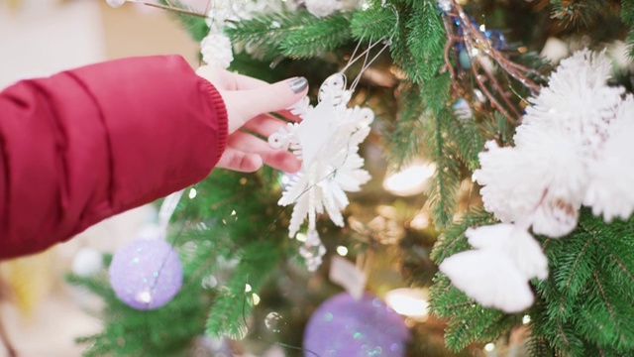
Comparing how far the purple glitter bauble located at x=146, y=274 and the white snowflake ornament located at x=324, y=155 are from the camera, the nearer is the white snowflake ornament.
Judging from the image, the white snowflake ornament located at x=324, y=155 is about 12.6 cm long.
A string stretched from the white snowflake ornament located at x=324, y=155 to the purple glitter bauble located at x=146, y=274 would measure 26.7 cm.
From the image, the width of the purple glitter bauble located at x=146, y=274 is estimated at 7.0 cm.
